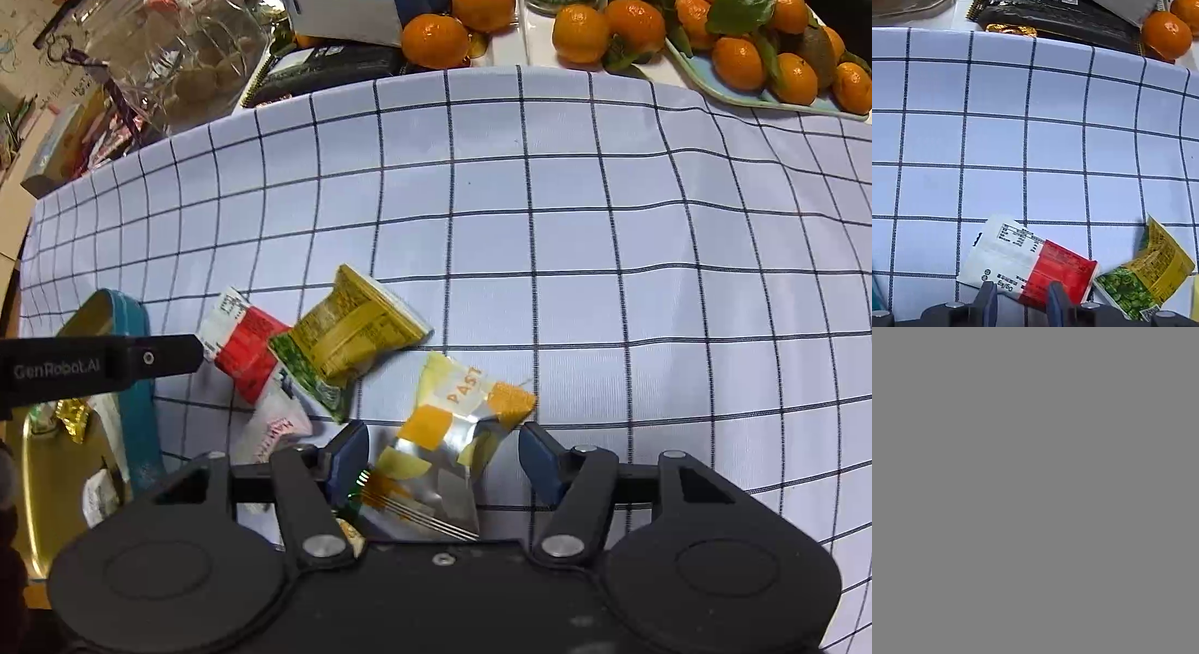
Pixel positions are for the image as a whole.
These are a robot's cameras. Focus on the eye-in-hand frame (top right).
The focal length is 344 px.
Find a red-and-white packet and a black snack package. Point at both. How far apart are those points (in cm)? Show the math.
Red-and-white packet: pixel (1033, 264), depth ≈ 19.9 cm
Black snack package: pixel (1056, 16), depth ≈ 24.2 cm
Offset in the image plane ≈ 18.7 cm
Depth offset = 24.2 - 19.9 = 4.3 cm
Total distance = sqrt(offset in the image plane^2 + depth offset^2) = sqrt(18.7^2 + 4.3^2) = 19.2 cm
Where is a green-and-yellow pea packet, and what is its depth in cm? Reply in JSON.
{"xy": [1149, 273], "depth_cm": 18.7}
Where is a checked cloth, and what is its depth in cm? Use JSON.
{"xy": [973, 131], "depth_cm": 22.5}
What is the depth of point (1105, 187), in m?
0.232
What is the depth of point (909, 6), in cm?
24.3
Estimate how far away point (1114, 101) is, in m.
0.236
